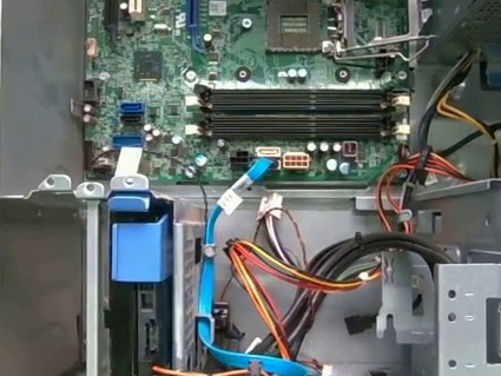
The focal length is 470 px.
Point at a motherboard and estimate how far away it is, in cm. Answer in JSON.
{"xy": [244, 43], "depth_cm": 35.1}
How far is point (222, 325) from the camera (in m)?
0.33
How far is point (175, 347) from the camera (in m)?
0.22
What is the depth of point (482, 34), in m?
0.30
